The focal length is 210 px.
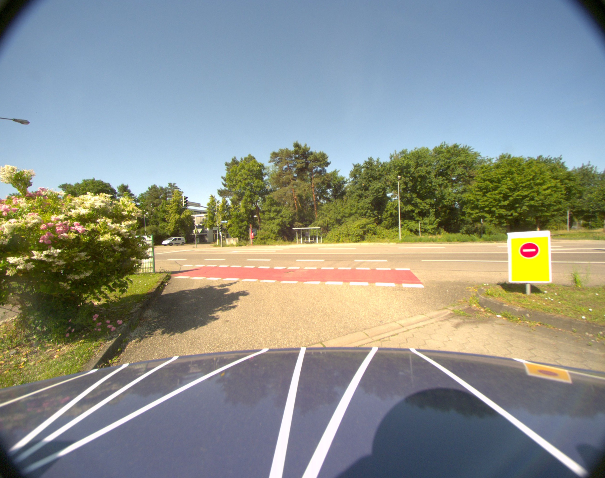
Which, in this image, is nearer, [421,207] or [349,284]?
[349,284]

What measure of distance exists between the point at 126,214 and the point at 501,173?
31718mm

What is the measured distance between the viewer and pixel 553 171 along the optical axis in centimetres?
2761

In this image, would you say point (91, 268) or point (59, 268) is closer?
point (59, 268)

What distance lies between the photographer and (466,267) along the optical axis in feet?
27.4

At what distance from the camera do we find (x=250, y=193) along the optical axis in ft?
114

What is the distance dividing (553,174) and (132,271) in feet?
137

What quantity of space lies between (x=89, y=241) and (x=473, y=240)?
26.9 meters

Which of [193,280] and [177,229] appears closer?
[193,280]

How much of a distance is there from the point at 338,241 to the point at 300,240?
7.21 metres

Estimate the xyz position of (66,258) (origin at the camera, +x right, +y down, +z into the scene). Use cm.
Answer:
(-308, 22, 276)

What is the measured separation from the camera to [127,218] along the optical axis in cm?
341

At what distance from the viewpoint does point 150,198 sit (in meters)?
61.1

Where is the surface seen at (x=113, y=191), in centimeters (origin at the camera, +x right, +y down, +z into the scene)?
(-4535, -1190, 5066)

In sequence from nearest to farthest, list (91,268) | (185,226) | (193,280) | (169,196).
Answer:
(91,268) < (193,280) < (185,226) < (169,196)

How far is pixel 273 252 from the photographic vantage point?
1635cm

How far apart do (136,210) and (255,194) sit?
37.9 meters

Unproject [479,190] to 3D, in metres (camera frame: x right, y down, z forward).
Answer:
(20.47, -5.93, 24.69)

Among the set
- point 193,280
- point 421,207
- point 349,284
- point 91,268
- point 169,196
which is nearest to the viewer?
point 91,268

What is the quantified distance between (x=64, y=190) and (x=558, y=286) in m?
83.4

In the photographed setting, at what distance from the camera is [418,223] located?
3218cm

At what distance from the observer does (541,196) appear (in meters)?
21.1

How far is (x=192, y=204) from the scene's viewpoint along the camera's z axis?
86.8 feet
